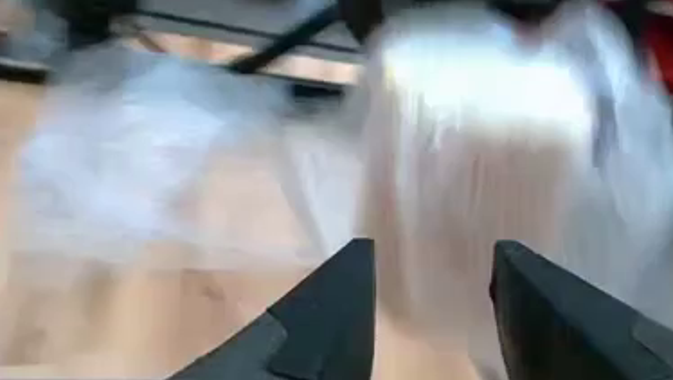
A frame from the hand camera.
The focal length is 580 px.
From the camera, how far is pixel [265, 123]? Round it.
26 in
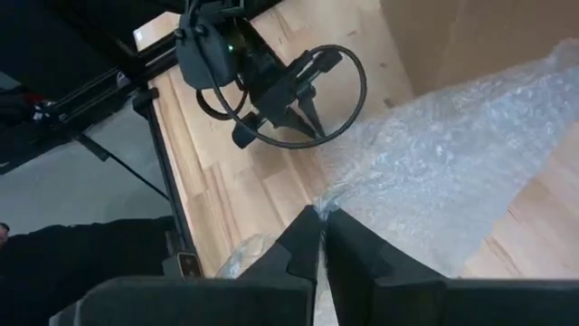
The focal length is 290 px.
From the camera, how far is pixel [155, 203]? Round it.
57 in
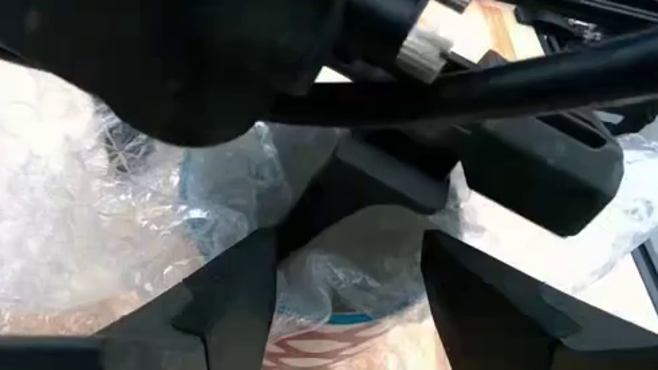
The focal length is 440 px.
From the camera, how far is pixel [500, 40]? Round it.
15 in
